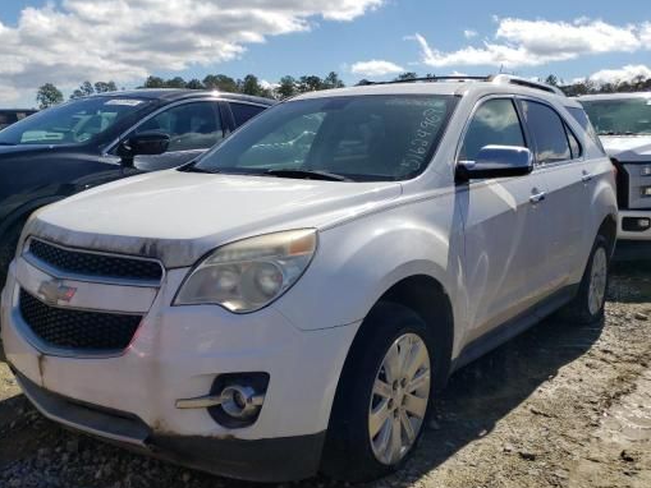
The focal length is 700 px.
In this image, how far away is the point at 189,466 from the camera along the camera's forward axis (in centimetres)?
251

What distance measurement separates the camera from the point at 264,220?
266cm

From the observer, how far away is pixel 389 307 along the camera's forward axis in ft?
9.61

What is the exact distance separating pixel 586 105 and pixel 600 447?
6312mm

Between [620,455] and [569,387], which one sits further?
[569,387]

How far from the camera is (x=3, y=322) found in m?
3.11

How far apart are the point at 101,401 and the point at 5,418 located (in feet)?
4.20

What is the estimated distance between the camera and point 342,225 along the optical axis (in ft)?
9.01

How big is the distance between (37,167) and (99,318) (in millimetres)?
2520

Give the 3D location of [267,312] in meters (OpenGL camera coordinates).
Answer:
(-0.20, -0.24, -2.42)

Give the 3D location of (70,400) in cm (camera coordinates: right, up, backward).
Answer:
(-99, -61, -267)

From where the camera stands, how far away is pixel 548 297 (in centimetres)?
449

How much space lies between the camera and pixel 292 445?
98.3 inches

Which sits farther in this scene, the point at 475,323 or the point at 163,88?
the point at 163,88

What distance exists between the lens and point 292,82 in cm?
3397

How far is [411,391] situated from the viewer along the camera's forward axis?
306 centimetres

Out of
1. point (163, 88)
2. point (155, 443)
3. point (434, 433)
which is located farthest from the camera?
point (163, 88)

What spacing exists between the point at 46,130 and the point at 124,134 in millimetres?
757

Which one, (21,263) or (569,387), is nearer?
(21,263)

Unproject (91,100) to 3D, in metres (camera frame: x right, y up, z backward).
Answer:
(-1.99, 1.22, -5.89)

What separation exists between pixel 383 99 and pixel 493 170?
0.89 m

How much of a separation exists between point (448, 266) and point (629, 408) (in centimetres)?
153

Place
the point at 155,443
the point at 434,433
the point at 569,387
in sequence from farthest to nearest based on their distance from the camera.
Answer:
1. the point at 569,387
2. the point at 434,433
3. the point at 155,443
